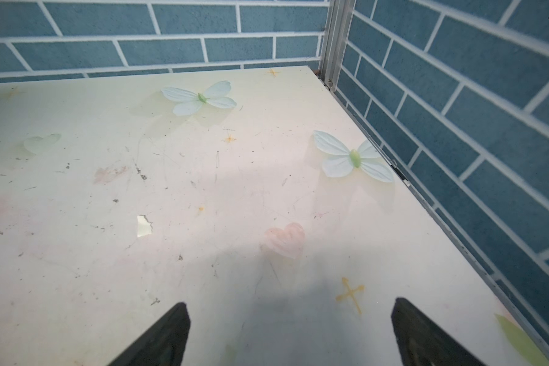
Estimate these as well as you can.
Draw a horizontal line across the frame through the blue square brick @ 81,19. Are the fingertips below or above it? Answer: Below.
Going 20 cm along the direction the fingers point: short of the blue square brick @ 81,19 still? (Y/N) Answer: Y.
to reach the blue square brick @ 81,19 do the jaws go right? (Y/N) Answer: N.
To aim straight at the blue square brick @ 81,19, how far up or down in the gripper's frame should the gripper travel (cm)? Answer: up by 15.7
